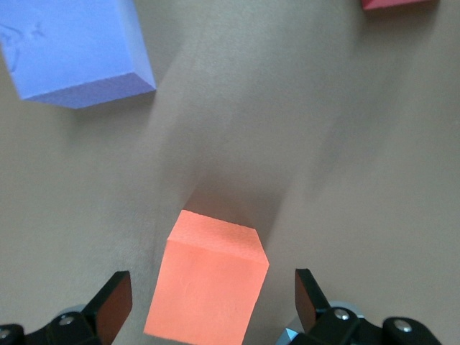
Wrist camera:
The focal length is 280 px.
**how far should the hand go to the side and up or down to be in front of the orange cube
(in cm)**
0.3 centimetres to the left; 0.7 centimetres down.

